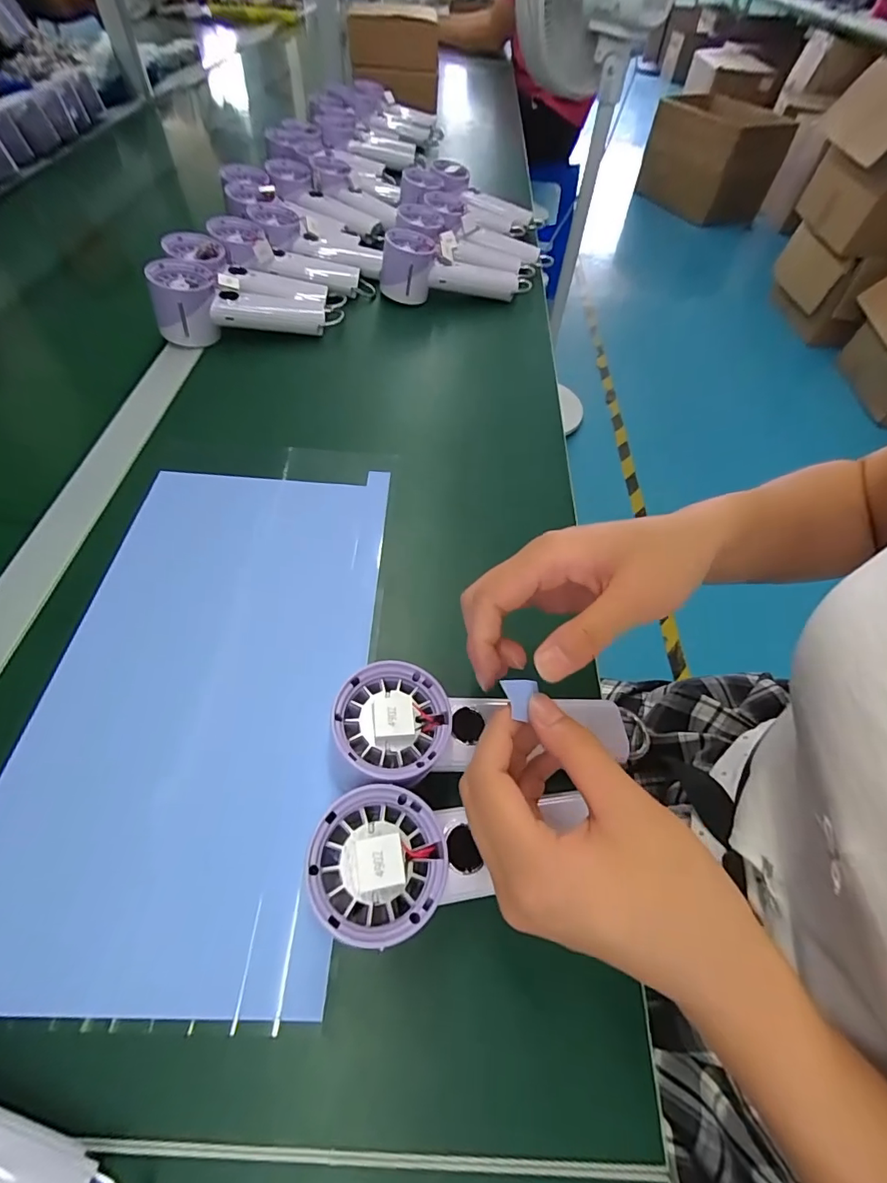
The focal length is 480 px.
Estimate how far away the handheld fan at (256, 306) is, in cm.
52.3
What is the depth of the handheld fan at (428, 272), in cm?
62.5
